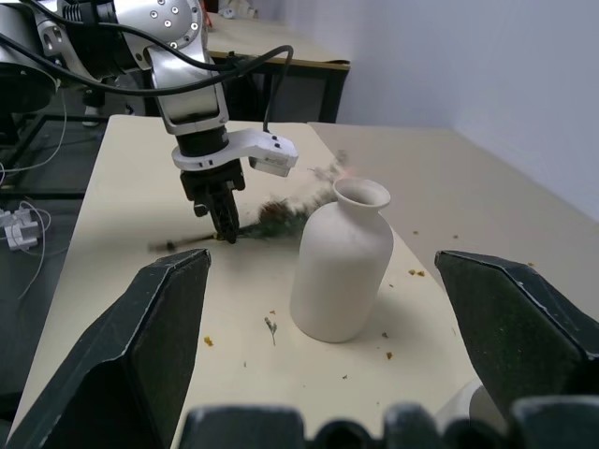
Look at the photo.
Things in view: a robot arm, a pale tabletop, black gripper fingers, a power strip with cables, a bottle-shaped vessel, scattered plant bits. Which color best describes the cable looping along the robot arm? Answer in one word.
Black
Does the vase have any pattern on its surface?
No, its surface looks plain and matte, with no visible pattern.
Straight-line distance, the bottle vase located at (x=340, y=261) to pixel (x=502, y=160), in m? Roughly is fine.
0.64 meters
In this image, is the bottle vase located at (x=340, y=261) over 0.2 meters away from the camera?
yes
Which one is more in the foreground, pixel (x=163, y=294) or pixel (x=188, y=433)?
pixel (x=188, y=433)
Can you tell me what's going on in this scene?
A robot arm reaches down toward a stem with greenery lying on a pale table, next to an upright whitish vase. Small bits of plant debris are scattered across the tabletop, and the dark fingers of another gripper frame the view from below.
